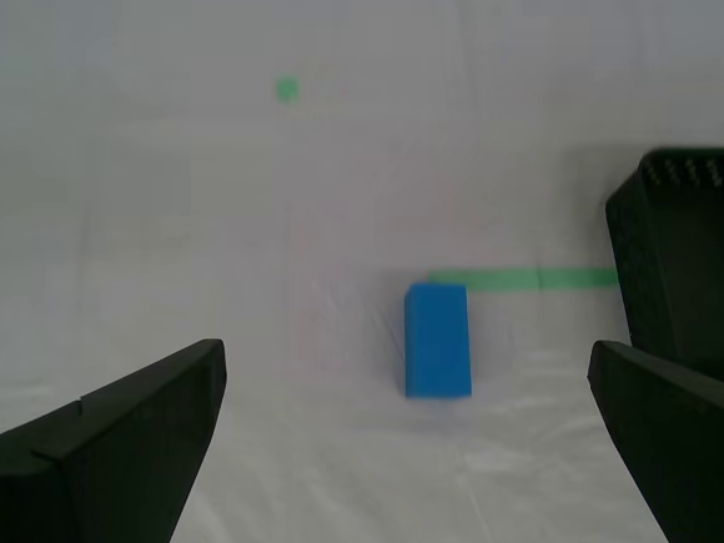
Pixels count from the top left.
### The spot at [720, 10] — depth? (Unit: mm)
498 mm

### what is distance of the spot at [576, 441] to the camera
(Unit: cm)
36.5 cm

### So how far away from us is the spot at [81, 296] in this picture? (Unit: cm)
37.6 cm

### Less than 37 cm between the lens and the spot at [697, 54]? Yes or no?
no

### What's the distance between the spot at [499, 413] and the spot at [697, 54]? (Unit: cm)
40.7 cm

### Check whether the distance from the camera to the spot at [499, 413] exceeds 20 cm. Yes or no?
yes

